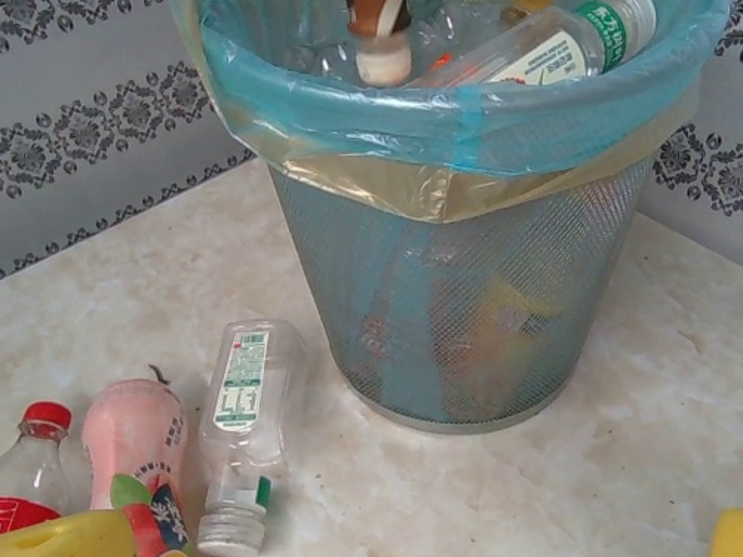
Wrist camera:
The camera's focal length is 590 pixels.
Operator: Sweeping across the image from its left edge, which of the red-labelled bottle at [21, 491] or the pink bottle at [137, 427] would the gripper draw level with first?
Robot: The red-labelled bottle
Operator: Which of the red-labelled bottle at [21, 491] or the pink bottle at [137, 427] does not have the other one to its left, from the camera's view?
Robot: The red-labelled bottle
